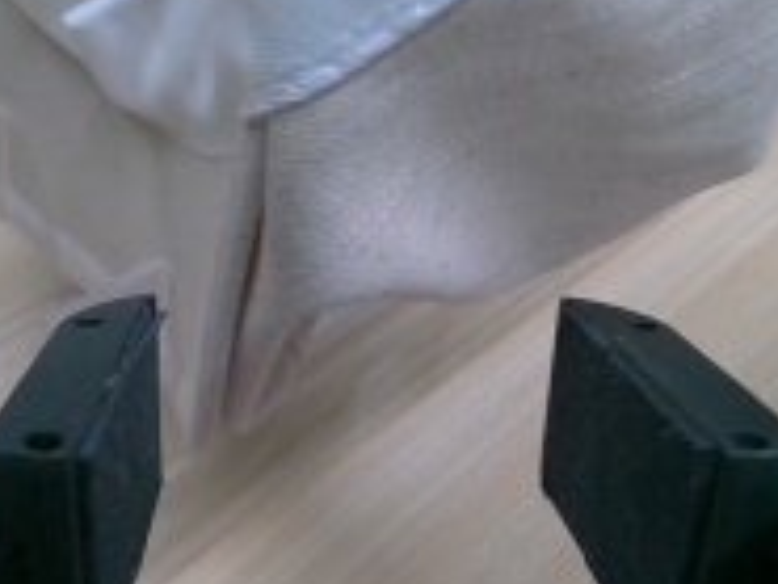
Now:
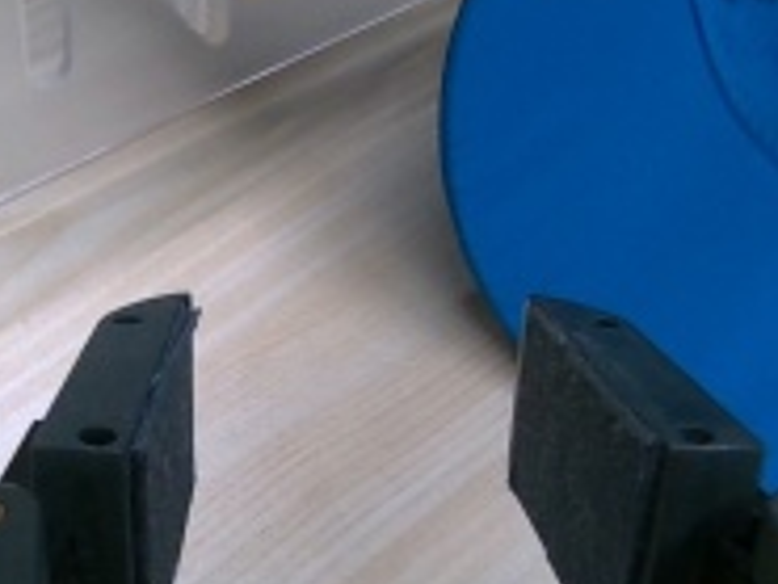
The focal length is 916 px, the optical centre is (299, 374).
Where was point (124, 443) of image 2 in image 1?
on the gripper
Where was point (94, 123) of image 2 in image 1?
hidden
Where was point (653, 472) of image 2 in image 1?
on the gripper
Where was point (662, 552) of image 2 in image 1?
on the gripper
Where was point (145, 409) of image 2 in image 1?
on the gripper
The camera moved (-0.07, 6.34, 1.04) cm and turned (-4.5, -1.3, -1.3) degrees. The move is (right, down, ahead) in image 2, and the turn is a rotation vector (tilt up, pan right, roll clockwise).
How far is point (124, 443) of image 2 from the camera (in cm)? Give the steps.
Same point in image 1: it moves with the camera, so can't triangulate
Depth ≈ 7.8 cm
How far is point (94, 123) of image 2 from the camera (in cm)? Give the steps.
Same point in image 1: hidden, so can't triangulate
Depth ≈ 20.7 cm
